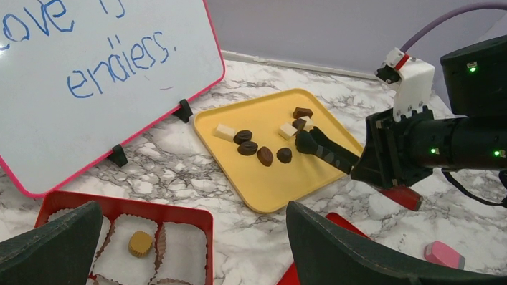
Would turning the camera right swing it away from or toward the red tray at (60, 200)?
(A) toward (B) away from
B
From the camera's own point of view, is the red tray at (60, 200) toward its right or left?
(A) right (B) left
B
